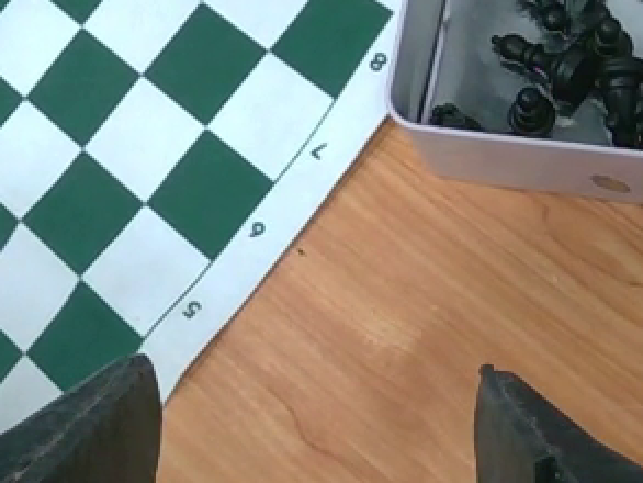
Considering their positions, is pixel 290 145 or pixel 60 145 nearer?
pixel 290 145

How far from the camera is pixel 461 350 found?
314 mm

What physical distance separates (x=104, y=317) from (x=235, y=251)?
0.186 feet

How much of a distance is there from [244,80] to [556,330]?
14.9cm

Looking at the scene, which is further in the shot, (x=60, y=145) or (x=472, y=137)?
(x=60, y=145)

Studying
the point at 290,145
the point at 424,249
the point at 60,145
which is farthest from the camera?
the point at 60,145

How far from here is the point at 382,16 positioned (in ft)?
1.12

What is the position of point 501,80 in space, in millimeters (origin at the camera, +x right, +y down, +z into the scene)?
(63, -56, 328)

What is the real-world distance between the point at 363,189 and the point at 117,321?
0.340 feet

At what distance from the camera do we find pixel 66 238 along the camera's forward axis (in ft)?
1.20

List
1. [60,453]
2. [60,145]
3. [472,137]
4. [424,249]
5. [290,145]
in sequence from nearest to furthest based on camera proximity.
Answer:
[60,453]
[472,137]
[424,249]
[290,145]
[60,145]

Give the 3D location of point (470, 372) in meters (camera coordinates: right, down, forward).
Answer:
(0.050, 0.044, 0.312)

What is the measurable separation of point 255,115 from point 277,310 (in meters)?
0.07

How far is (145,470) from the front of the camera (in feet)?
0.45

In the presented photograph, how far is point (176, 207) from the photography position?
356mm

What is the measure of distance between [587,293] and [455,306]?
0.143 feet

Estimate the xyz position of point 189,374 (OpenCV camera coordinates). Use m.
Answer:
(-0.047, 0.048, 0.341)

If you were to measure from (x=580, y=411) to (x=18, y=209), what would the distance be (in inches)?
8.92

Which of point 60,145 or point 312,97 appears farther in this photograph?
point 60,145

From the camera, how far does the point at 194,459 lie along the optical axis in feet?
1.09

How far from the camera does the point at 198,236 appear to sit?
35.0 cm

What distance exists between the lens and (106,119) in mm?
373

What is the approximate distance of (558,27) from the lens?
12.39 inches
